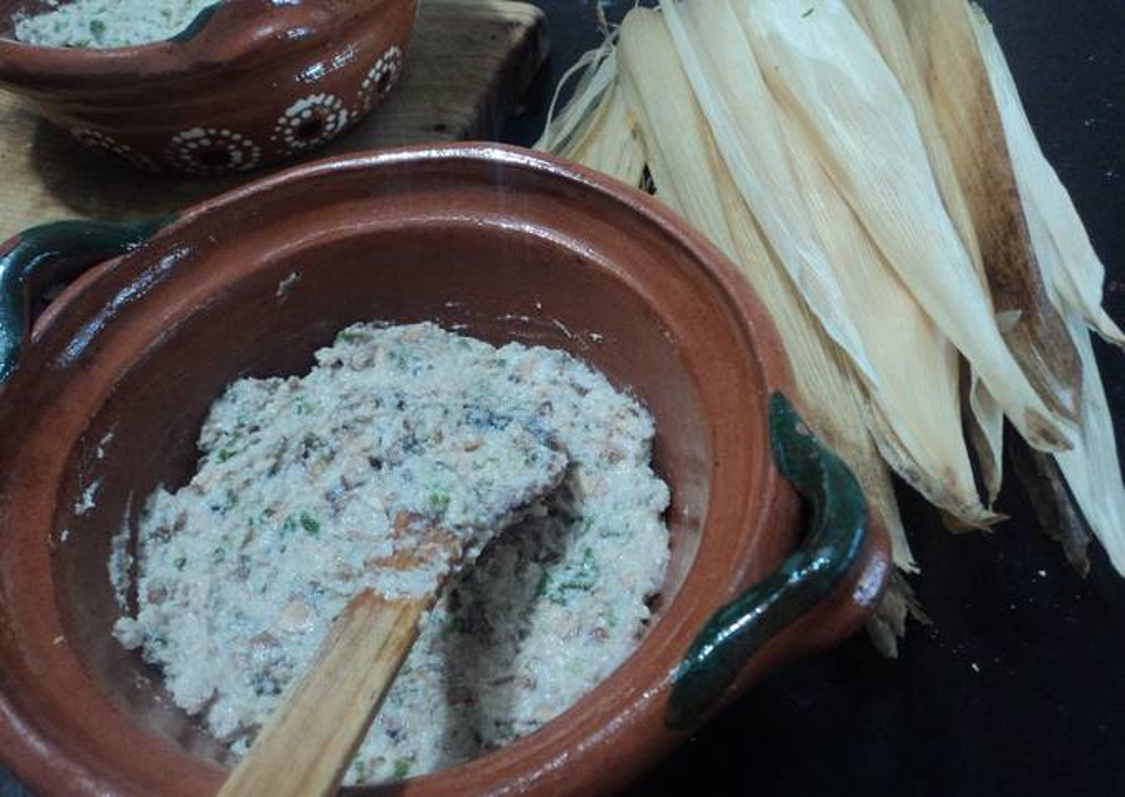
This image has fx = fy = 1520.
closer: the speckled dough at 374,508 or the dried corn husk at 894,353: The speckled dough.
z offset the spot at 978,319 from the green pot handle at 788,579: 16 cm.
distance from the spot at 748,233 to the speckled dough at 374,508: 20 cm.
range to the spot at 773,62: 60 cm.
measured depth of the spot at 844,78: 59 cm.
